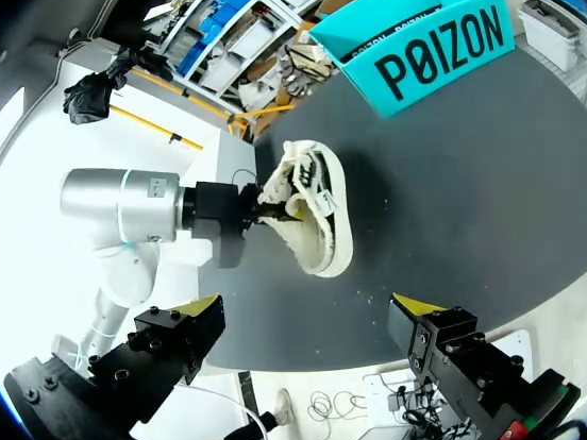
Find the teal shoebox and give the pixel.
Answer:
(434, 43)

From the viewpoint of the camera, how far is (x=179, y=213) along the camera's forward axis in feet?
0.843

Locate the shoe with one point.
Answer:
(312, 207)

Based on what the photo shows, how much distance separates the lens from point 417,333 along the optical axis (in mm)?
75

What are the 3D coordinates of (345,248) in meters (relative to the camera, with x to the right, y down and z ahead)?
(0.067, 0.037, 0.287)

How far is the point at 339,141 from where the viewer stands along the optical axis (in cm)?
46.2

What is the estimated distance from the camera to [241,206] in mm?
292

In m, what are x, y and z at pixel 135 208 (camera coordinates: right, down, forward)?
(-0.190, -0.013, 0.220)

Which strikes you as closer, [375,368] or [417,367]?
[417,367]

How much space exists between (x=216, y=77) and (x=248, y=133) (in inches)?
30.04

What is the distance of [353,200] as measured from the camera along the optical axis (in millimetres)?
397

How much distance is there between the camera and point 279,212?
342 mm

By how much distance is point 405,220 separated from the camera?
1.040 ft

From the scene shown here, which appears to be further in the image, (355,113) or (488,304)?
(355,113)

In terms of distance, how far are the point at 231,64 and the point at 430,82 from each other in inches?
82.77

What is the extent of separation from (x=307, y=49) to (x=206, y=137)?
1335mm

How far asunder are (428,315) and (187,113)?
2.472m

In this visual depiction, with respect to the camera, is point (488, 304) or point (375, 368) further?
point (375, 368)

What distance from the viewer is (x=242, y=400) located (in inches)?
58.41
